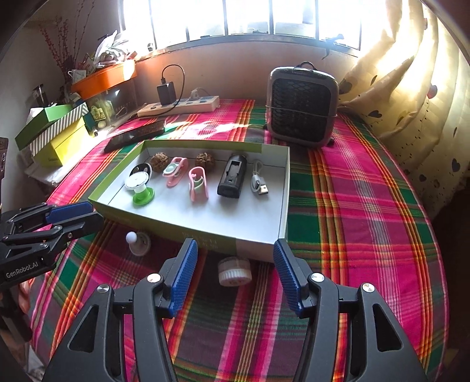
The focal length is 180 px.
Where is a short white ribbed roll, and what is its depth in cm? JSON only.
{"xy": [235, 271], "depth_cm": 13.0}
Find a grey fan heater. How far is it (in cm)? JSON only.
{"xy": [302, 106], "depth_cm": 23.9}
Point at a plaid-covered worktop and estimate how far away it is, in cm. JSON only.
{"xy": [367, 212], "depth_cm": 18.5}
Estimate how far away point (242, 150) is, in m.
0.24
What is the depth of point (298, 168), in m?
0.25
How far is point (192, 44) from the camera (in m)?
0.43
